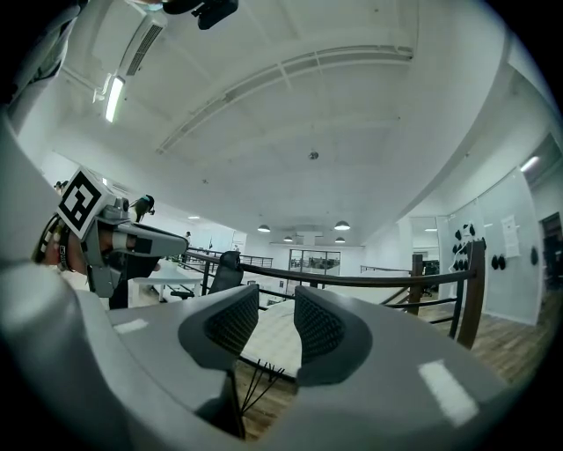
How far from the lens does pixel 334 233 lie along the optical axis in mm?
6303

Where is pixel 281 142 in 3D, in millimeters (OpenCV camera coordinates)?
(37, -1786, 2738)

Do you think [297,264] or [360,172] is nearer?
[360,172]

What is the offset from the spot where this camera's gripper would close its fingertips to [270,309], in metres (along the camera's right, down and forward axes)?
(-0.060, 0.608, 0.781)

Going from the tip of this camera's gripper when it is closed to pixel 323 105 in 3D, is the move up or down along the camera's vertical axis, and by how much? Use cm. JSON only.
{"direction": "up", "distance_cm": 212.0}

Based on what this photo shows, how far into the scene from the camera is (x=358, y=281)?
0.910 meters

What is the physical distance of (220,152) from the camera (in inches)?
120.84

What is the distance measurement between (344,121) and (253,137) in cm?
193.3

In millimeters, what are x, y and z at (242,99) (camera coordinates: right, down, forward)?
(-676, -2216, 1873)

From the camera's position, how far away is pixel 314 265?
20.665 feet

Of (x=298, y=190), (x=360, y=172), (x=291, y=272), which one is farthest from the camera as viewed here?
(x=298, y=190)

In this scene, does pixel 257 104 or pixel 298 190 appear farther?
pixel 298 190

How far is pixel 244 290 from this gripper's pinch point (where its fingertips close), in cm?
2.3

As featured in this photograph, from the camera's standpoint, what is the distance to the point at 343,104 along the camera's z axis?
1.753 m

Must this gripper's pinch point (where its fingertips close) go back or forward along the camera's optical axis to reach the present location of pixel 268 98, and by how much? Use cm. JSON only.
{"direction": "forward", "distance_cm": 174.1}

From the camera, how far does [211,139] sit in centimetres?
267.4

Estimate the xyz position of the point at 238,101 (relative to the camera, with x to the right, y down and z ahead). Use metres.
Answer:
(-0.747, -2.204, 1.896)

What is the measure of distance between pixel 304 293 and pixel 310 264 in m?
6.765

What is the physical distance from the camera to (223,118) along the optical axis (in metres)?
2.212

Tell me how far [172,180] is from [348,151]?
4.963m

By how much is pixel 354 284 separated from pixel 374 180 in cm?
358.6

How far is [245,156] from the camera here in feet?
10.460

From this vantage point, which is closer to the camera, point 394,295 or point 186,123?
point 394,295

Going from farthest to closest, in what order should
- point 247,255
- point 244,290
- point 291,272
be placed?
point 247,255 → point 291,272 → point 244,290

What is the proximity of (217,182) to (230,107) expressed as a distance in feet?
8.243

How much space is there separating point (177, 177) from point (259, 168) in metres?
2.561

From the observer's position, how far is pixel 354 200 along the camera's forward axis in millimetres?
4237
